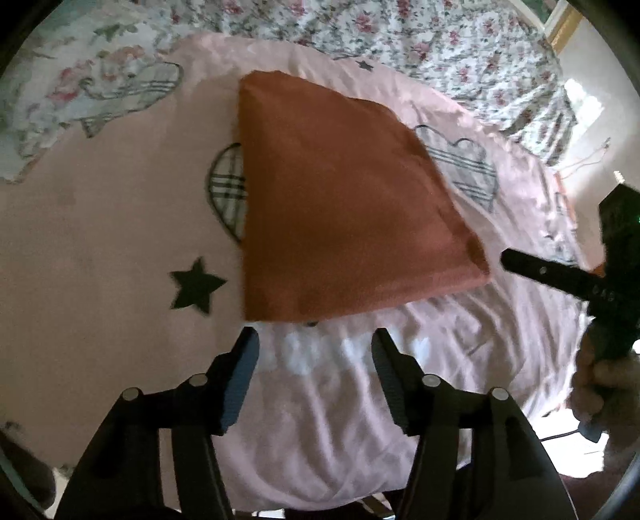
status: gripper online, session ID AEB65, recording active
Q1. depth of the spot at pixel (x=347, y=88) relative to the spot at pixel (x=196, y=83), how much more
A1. around 78 mm

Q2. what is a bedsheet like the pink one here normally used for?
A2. covering a mattress

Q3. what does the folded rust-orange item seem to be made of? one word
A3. fabric

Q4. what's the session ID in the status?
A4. AEB65

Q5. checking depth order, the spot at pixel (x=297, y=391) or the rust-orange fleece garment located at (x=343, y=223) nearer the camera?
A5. the spot at pixel (x=297, y=391)

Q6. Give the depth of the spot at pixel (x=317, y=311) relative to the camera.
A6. around 164 mm

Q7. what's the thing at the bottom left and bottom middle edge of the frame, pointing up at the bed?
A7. It's a pair of black gripper jaws.

